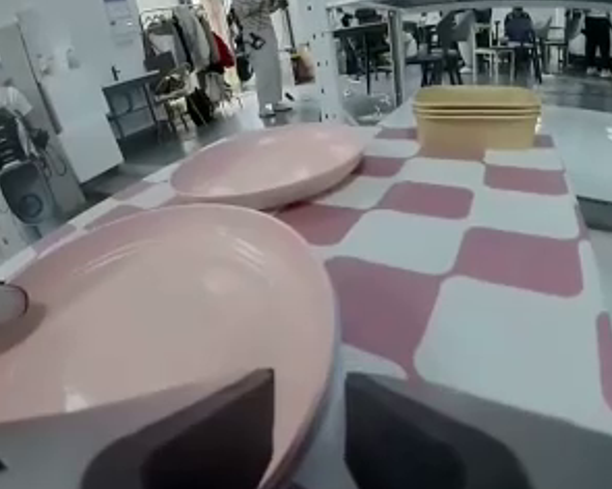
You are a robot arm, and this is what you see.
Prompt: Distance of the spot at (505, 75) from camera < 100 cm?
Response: nope

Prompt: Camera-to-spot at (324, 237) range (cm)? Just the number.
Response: 25.8

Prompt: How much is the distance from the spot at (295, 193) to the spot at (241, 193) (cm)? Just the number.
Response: 5.1

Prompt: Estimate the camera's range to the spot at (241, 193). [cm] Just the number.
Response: 28.4

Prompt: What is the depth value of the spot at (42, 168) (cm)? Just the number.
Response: 181.4

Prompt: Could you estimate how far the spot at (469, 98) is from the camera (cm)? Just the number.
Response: 40.2

